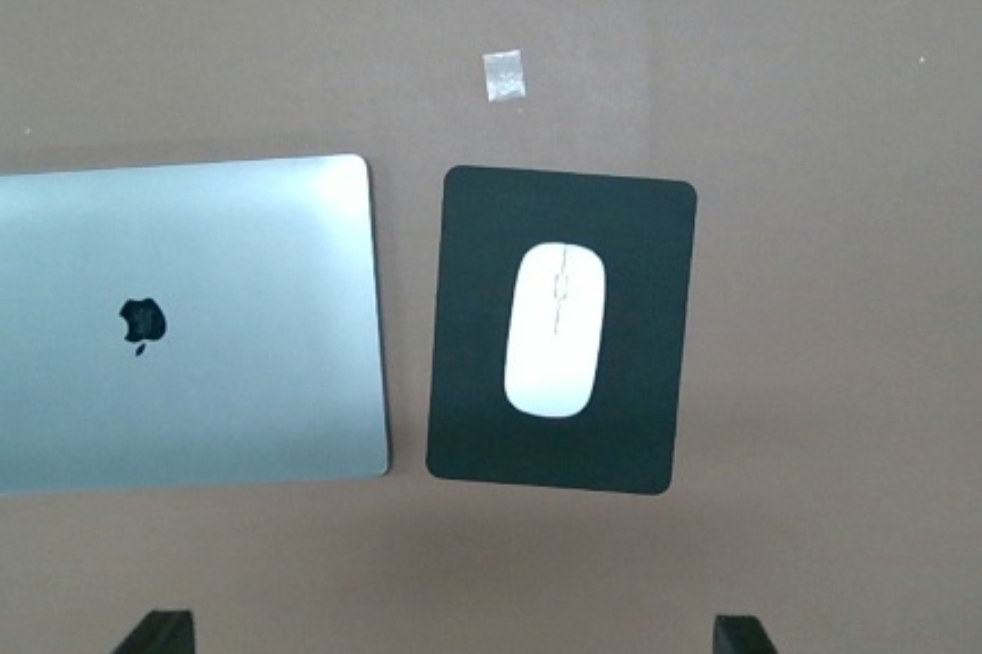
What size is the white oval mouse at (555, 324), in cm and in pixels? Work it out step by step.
True span ≈ 11.5 cm
Edges: (544, 417), (566, 242)
Apparent span = sqrt((566 - 544)^2 + (417 - 242)^2) = 176 px
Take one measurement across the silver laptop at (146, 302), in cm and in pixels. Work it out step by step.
True span ≈ 21.0 cm
Edges: (138, 167), (158, 486)
Apparent span = sqrt((158 - 138)^2 + (486 - 167)^2) = 320 px
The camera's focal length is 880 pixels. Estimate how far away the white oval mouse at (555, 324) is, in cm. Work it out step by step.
Distance = focal length * true span / apparent span = 880 * 11.5 / 176 = 57.5 cm
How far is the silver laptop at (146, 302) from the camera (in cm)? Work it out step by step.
Distance = focal length * true span / apparent span = 880 * 21.0 / 320 = 57.8 cm
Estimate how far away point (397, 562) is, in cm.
59.1
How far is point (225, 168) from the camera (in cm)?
55.7
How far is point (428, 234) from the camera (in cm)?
56.8
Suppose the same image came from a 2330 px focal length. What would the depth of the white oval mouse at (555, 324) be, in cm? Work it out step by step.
Distance = focal length * true span / apparent span = 2330 * 11.5 / 176 = 152.2 cm
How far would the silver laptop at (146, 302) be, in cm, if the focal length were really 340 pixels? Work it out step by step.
Distance = focal length * true span / apparent span = 340 * 21.0 / 320 = 22.3 cm
